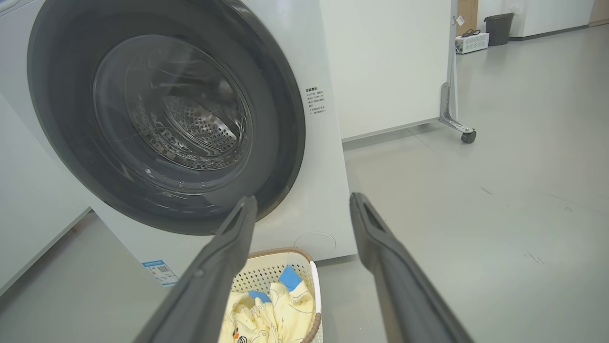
At what distance from the camera does the door @ x=280, y=118 appear?
15.6 inches.
What's the distance to the spot at x=466, y=20 from the camera position?
105.2 inches.
In the actual world, the door @ x=280, y=118 is how far from the spot at x=433, y=253?
20.3 inches.
If you measured from the camera, would the spot at x=433, y=253 or the spot at x=66, y=187 be closer?
The spot at x=433, y=253.
how far away is the spot at x=217, y=69 from the camera in this shot
15.2 inches.
Which object has the greater depth, the spot at x=87, y=75 or the spot at x=536, y=67?
The spot at x=536, y=67.
